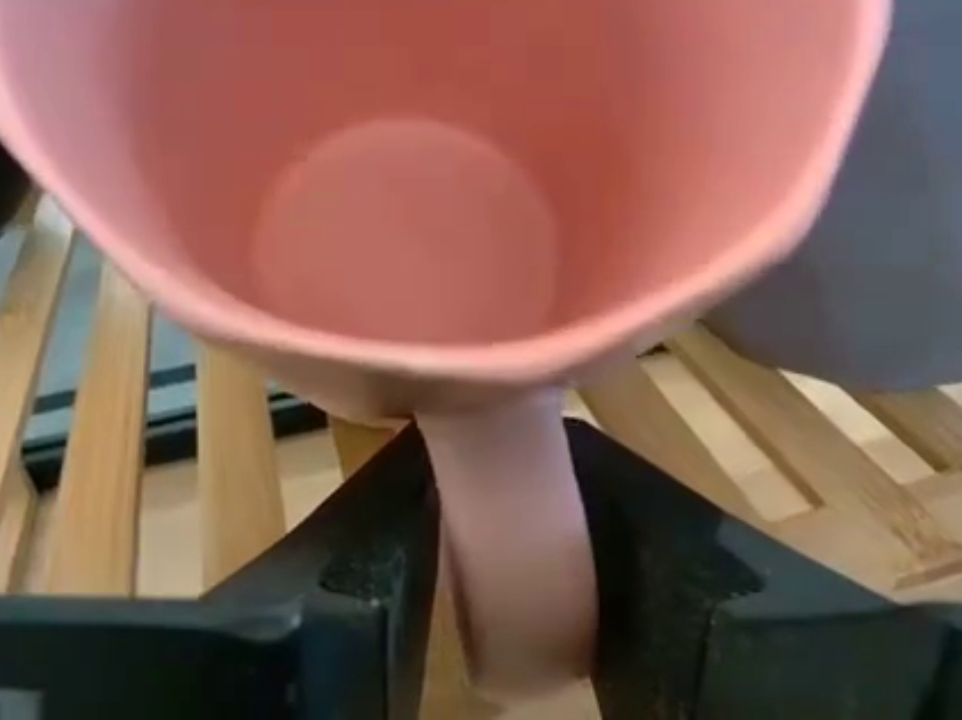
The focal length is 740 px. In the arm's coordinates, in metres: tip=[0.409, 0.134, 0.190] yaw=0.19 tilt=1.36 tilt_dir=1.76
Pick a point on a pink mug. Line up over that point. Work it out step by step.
Pink mug: at (434, 131)
Spot straight below the gripper: (484, 563)
Gap right in the image ≈ -0.008 m
Gap up in the image ≈ 0.045 m
Image right, in the arm's axes = (cos(yaw), sin(yaw)) = (cos(0.19), sin(0.19)) = (0.982, 0.189)
Image up, in the arm's axes = (-sin(yaw), cos(yaw)) = (-0.189, 0.982)
Move = gap right · image right + gap up · image up = -0.008 · (0.982, 0.189) + 0.045 · (-0.189, 0.982) = (-0.016, 0.043) m
New position = tip + move = (0.409, 0.134) + (-0.016, 0.043) = (0.393, 0.177) m
Distance to move = √((-0.016)² + 0.043²) = 0.046 m
Already lined up (within 0.02 m)? 0.046 ≥ 0.02, so no
